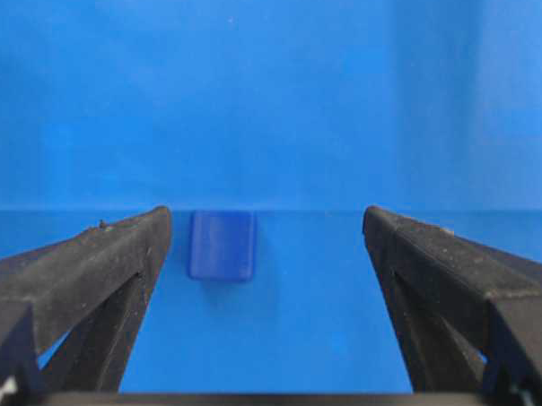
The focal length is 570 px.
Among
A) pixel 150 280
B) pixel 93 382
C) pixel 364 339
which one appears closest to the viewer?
pixel 93 382

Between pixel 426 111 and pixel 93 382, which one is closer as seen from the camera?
pixel 93 382

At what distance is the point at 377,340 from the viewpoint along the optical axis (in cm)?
36.5

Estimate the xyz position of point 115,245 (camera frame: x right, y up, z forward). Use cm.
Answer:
(-3.4, -0.9, 12.4)

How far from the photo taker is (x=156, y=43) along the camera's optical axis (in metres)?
0.38

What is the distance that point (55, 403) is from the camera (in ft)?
0.32

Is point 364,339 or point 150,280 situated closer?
point 150,280

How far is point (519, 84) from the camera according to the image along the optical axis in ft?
1.25

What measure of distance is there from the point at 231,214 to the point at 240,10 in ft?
0.47

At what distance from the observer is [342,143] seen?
377 mm

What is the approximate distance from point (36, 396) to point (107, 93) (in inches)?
12.40

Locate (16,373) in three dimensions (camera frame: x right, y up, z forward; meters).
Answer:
(-0.040, -0.027, 0.089)

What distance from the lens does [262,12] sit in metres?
0.38

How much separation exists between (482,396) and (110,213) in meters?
0.31

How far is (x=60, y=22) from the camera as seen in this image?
383 millimetres

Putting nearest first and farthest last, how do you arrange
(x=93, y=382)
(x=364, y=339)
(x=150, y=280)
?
1. (x=93, y=382)
2. (x=150, y=280)
3. (x=364, y=339)

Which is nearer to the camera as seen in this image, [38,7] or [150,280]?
[150,280]

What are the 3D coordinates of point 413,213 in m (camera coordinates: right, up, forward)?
(0.092, -0.007, 0.374)

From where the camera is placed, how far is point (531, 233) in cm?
37.3

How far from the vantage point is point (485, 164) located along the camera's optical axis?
0.38 metres

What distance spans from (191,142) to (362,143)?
11.3cm

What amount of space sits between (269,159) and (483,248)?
0.26 m

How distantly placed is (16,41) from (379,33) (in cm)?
24.6
